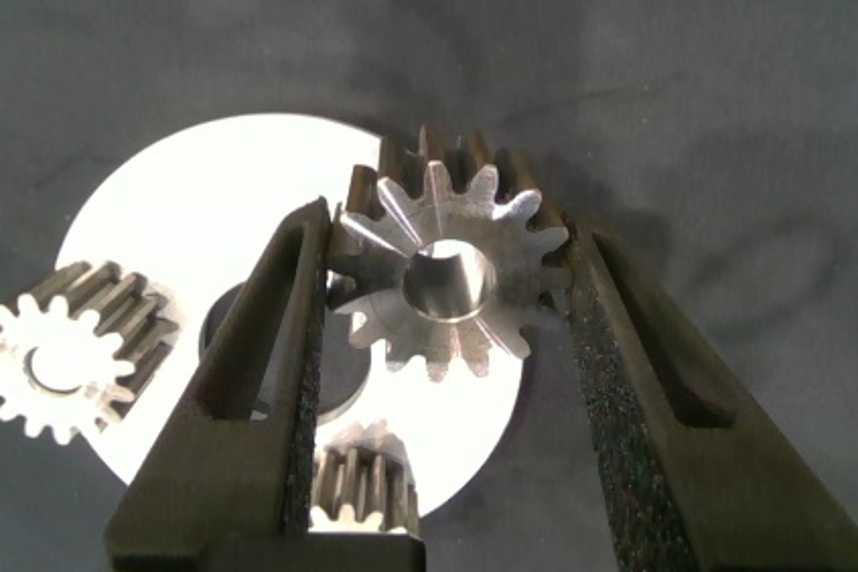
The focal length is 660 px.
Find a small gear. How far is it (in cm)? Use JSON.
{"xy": [69, 360], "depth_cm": 16.1}
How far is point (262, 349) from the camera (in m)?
0.091
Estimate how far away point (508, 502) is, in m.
0.213
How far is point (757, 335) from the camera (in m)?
0.195
